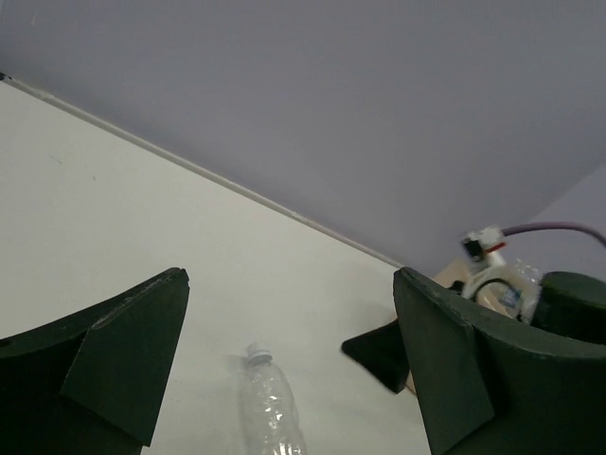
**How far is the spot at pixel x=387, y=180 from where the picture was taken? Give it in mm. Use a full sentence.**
The spot at pixel x=387, y=180 appears at a camera distance of 876mm.

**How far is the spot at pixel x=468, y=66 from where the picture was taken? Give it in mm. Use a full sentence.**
The spot at pixel x=468, y=66 appears at a camera distance of 712mm.

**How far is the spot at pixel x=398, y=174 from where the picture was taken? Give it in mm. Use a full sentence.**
The spot at pixel x=398, y=174 appears at a camera distance of 868mm.

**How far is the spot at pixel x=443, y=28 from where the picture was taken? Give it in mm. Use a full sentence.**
The spot at pixel x=443, y=28 appears at a camera distance of 661mm.

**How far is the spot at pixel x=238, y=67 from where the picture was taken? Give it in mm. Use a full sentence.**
The spot at pixel x=238, y=67 appears at a camera distance of 670mm.

